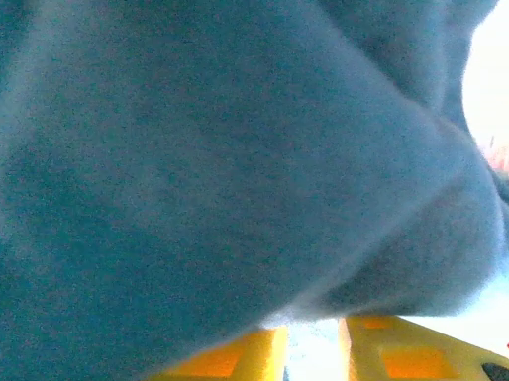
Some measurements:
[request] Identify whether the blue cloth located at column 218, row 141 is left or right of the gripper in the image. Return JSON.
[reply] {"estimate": "left"}
